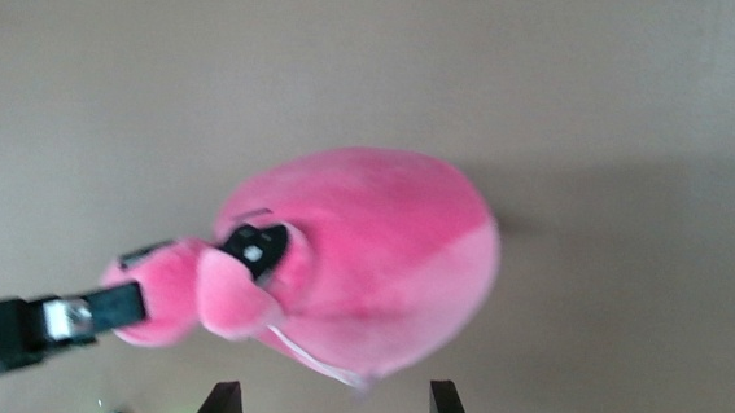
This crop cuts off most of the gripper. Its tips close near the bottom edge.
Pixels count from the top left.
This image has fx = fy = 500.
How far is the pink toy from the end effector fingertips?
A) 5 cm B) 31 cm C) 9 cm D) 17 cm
D)
